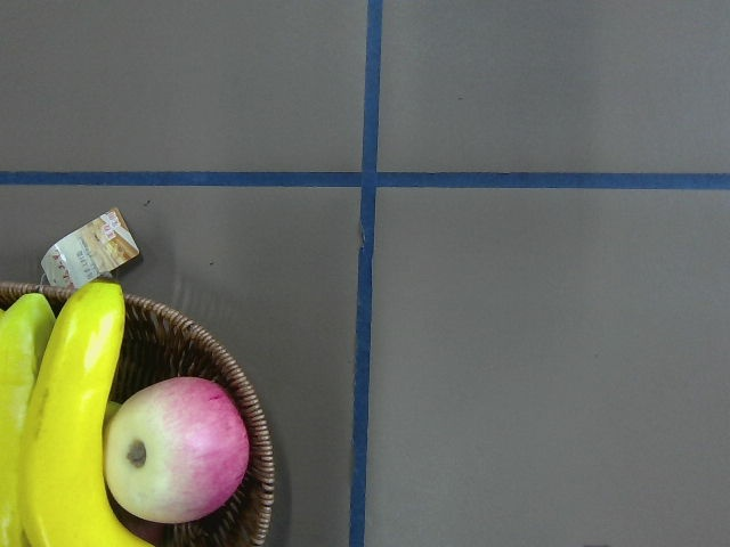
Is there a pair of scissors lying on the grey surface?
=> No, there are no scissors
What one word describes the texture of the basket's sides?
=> Woven
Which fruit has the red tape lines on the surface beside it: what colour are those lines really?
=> Blue
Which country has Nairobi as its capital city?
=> Kenya
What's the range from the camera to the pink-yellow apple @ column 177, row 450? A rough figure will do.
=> about 0.28 meters
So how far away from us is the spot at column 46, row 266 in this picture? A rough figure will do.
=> about 0.38 meters
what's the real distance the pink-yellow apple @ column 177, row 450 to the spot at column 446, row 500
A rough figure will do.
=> about 0.18 meters
